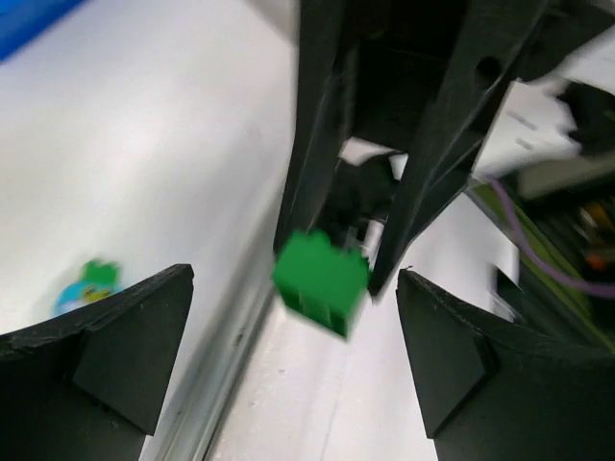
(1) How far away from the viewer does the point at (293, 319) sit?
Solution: approximately 515 millimetres
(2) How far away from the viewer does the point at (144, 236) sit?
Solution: approximately 431 millimetres
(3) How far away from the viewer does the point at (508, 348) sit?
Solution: approximately 70 millimetres
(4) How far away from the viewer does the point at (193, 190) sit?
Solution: approximately 486 millimetres
